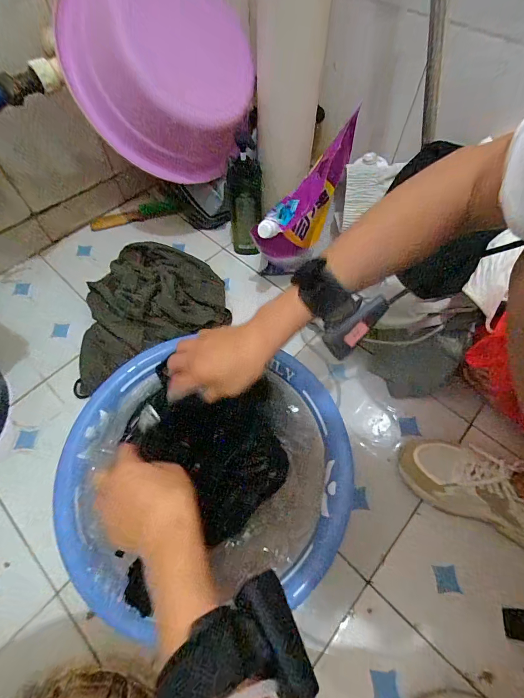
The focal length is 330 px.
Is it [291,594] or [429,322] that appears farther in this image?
[429,322]

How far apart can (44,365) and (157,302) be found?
257 millimetres

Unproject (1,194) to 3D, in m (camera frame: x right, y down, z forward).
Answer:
(-0.508, -0.302, 0.653)

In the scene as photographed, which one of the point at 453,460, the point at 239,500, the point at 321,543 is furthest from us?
the point at 453,460

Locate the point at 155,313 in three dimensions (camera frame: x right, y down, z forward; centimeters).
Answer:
(-17.6, -5.9, 55.4)

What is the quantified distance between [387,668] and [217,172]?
80.9 centimetres

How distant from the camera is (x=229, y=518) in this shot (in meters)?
0.415

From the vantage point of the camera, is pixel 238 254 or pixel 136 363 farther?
pixel 238 254

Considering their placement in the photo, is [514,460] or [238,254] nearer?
[514,460]

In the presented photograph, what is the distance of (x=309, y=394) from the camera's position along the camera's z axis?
47.9cm

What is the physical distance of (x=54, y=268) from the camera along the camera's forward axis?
0.742 meters

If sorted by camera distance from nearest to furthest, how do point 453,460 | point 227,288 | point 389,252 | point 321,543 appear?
point 389,252
point 321,543
point 453,460
point 227,288

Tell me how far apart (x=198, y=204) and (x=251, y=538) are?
2.160ft

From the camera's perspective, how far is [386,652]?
427mm

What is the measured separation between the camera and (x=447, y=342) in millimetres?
539

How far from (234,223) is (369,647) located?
0.747 m

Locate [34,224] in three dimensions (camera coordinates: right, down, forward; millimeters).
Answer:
(-491, -268, 722)

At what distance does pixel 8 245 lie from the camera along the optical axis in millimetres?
716

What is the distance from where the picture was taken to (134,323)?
0.554m

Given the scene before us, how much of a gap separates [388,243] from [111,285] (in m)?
0.476

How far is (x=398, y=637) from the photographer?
0.431 m

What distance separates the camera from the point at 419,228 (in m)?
0.315

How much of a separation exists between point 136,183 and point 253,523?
2.290 feet
